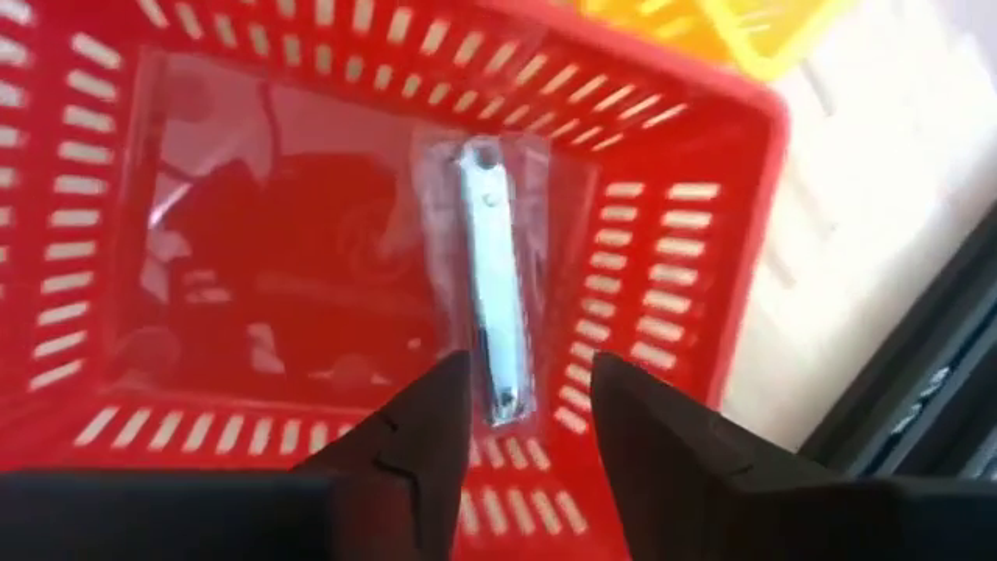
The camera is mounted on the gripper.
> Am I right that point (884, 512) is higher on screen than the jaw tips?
no
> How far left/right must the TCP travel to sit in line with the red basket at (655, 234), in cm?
right: 3.0cm
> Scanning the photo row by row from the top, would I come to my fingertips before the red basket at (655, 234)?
no
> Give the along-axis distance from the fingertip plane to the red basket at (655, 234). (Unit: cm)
2.8cm
